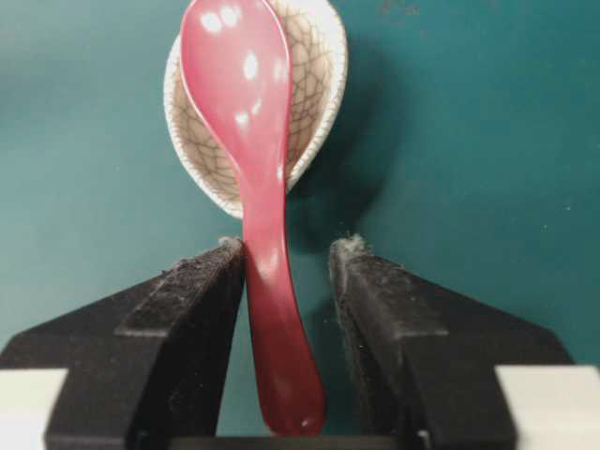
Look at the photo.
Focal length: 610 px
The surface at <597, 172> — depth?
It's 7.3 inches away.
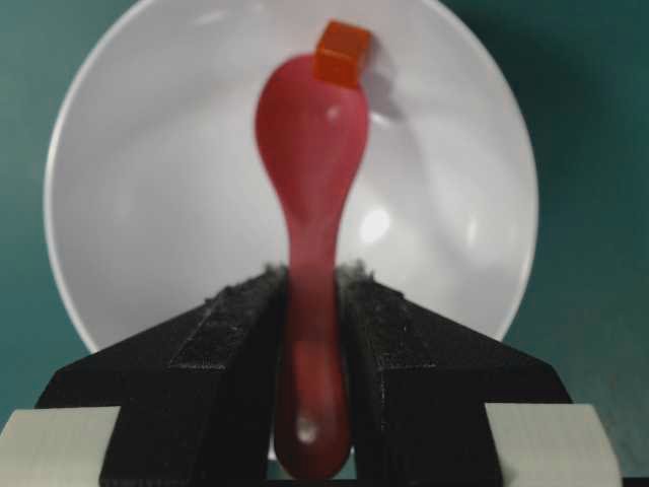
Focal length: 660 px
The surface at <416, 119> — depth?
It's 9.0 inches away.
